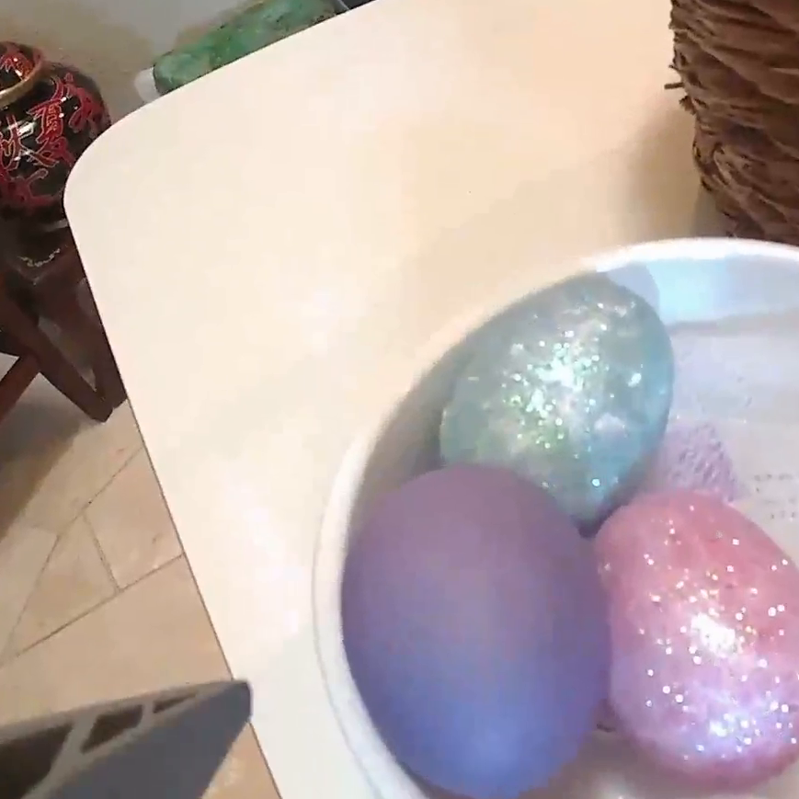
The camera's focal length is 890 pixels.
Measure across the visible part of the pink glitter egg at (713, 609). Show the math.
Real size: about 5.1 cm
Opposite edges: (703, 488), (728, 789)
Size in the image = sqrt((728 - 703)^2 + (789 - 488)^2) = 302 px
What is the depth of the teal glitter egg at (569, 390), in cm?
17.3
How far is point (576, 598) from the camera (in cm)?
13.2
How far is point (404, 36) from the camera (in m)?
0.35
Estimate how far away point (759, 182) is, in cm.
21.3
